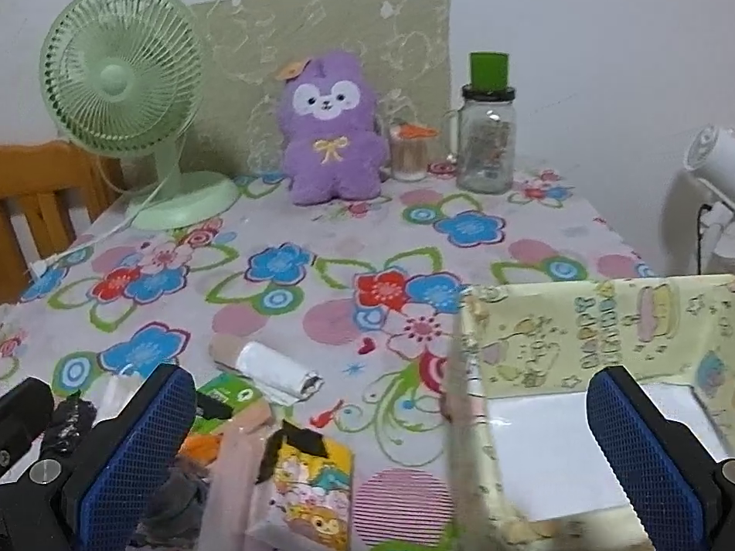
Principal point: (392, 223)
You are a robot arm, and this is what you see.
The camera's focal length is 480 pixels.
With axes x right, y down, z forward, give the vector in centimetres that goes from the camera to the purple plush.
(-6.9, -10.5, 60.8)
